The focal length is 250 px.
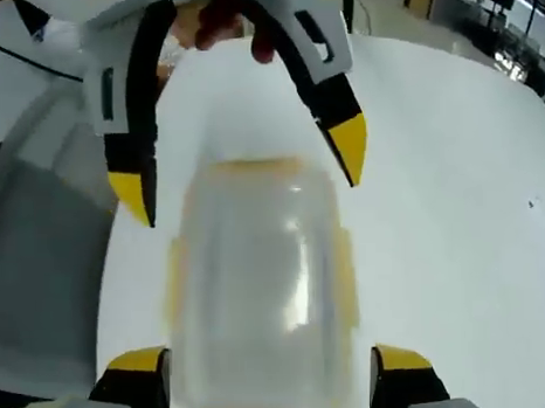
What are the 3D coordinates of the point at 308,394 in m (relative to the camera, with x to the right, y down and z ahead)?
(0.030, 0.152, 0.155)

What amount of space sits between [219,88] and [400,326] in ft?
1.35

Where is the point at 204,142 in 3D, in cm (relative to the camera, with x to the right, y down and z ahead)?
(-8.8, -8.2, 30.8)

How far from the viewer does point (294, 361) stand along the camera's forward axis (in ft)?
0.56

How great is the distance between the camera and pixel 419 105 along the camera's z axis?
32.4cm

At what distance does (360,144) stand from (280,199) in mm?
141

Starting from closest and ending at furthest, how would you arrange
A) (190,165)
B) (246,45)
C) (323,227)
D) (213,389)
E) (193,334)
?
(213,389), (193,334), (323,227), (190,165), (246,45)

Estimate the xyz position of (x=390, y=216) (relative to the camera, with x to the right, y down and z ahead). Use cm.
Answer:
(11.8, 1.0, 23.0)

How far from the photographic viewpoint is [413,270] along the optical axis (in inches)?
7.86

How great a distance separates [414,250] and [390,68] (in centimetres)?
36.8

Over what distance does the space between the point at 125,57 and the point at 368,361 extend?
255 mm

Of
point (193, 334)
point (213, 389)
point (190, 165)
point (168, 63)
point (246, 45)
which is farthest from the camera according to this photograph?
point (168, 63)

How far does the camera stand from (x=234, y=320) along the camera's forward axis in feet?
0.64

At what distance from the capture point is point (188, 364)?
0.575 ft

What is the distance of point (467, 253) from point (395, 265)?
9.4 cm

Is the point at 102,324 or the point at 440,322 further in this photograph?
the point at 102,324

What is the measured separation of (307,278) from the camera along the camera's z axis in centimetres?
20.7

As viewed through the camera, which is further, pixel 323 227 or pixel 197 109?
pixel 197 109

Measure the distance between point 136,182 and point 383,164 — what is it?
0.25 metres

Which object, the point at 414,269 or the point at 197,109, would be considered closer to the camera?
the point at 414,269

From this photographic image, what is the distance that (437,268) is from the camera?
197 mm

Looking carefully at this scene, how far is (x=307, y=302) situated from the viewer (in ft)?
0.65

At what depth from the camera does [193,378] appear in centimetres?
16.8
